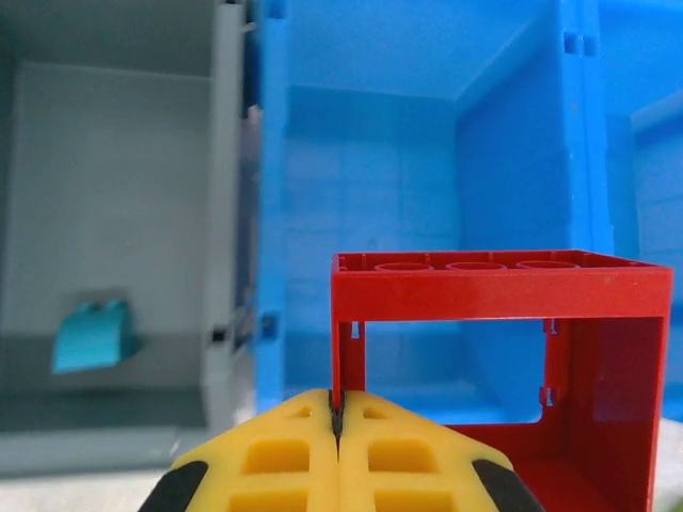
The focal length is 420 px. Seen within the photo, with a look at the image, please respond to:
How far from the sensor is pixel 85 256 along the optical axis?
0.26 m

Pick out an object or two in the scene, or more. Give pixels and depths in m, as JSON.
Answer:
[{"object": "blue bin", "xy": [374, 203], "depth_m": 0.288}, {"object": "grey bin", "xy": [117, 203], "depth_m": 0.261}]

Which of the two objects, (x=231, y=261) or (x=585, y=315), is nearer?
(x=585, y=315)

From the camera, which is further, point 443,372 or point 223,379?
point 443,372

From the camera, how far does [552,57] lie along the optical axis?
8.10 inches

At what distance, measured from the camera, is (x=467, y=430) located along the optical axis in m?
0.11

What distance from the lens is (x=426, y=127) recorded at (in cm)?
29.8

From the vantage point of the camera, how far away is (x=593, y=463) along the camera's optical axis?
0.328 ft

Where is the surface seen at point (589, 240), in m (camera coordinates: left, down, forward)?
(-0.117, -0.008, 0.191)

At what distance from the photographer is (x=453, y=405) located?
0.24 metres

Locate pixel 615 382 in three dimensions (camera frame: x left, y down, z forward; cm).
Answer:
(-6.2, 2.8, 9.1)

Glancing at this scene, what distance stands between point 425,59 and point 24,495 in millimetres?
348

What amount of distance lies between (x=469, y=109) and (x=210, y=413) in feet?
0.80

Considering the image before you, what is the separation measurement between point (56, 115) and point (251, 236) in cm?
18.1

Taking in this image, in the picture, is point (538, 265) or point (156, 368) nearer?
point (538, 265)

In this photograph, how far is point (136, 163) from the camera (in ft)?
0.87

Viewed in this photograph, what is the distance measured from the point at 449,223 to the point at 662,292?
224mm

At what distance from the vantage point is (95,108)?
0.859 feet
